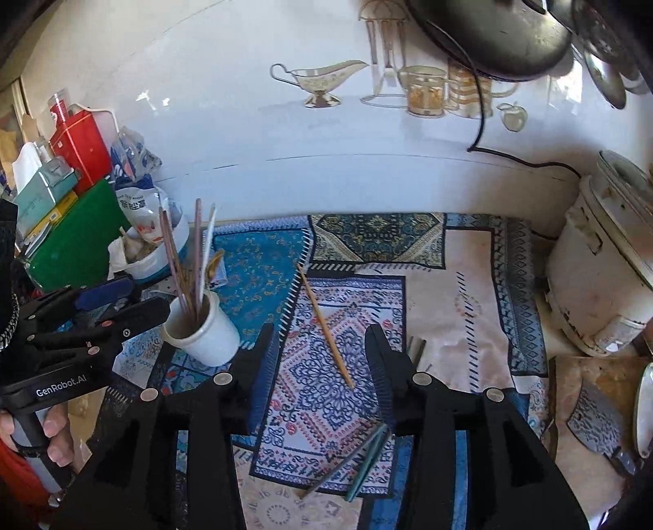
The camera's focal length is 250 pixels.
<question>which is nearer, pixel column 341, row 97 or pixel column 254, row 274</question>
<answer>pixel column 341, row 97</answer>
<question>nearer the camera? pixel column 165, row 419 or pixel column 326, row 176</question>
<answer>pixel column 165, row 419</answer>
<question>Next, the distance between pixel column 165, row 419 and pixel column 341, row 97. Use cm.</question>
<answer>37.3</answer>
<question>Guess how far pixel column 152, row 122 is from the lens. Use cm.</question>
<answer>34.1</answer>
